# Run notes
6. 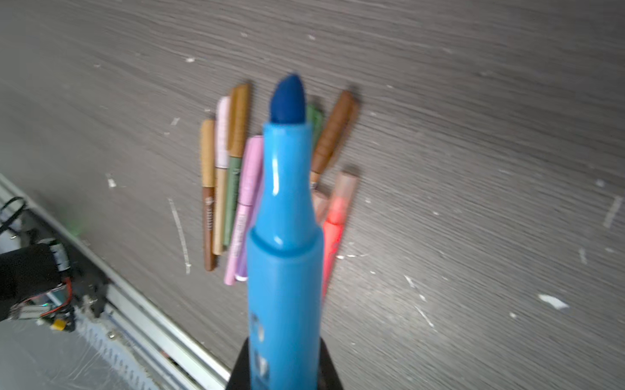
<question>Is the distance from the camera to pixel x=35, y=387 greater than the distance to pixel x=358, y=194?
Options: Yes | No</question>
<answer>Yes</answer>
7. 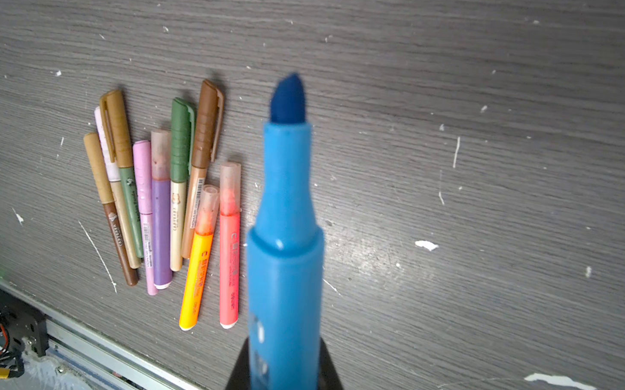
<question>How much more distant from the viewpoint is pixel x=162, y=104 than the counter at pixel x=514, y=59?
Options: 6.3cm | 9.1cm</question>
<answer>6.3cm</answer>
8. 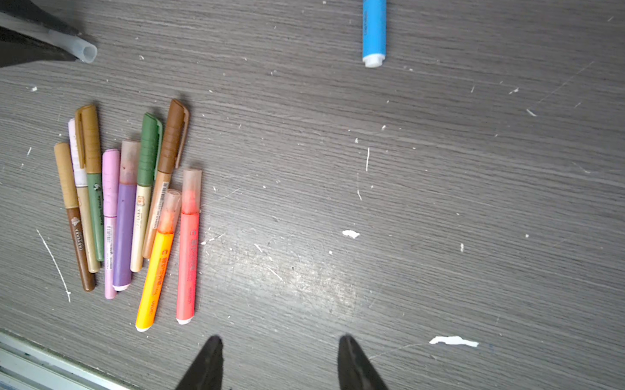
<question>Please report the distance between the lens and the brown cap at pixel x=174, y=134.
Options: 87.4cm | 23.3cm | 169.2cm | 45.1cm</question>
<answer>23.3cm</answer>
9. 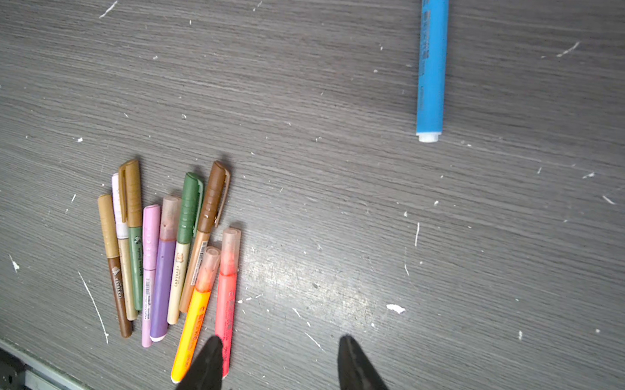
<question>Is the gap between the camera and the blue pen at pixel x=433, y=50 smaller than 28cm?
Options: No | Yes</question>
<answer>Yes</answer>
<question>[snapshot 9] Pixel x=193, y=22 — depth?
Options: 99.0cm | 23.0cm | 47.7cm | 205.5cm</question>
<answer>23.0cm</answer>
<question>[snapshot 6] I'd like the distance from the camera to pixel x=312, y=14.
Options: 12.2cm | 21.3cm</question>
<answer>21.3cm</answer>
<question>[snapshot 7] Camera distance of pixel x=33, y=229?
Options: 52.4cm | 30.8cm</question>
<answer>30.8cm</answer>
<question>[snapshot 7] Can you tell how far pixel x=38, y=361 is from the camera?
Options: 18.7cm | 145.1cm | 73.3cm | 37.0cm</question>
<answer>37.0cm</answer>
